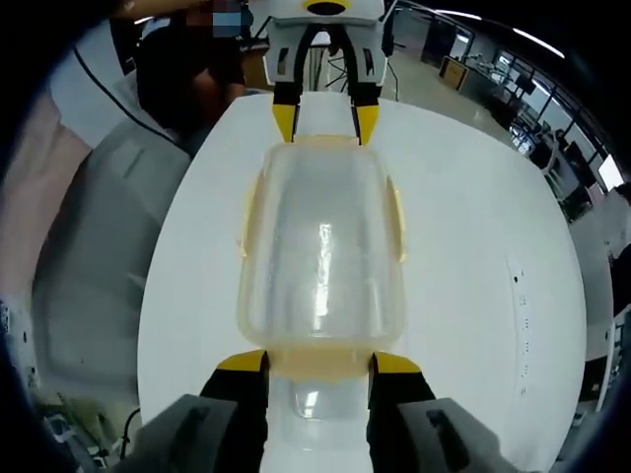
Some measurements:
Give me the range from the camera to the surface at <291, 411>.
approximately 6.8 in
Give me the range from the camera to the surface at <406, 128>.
approximately 14.6 in
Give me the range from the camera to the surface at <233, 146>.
approximately 12.8 in
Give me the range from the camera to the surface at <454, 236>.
approximately 10.4 in
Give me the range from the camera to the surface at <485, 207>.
approximately 11.6 in
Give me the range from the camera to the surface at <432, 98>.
approximately 82.7 in
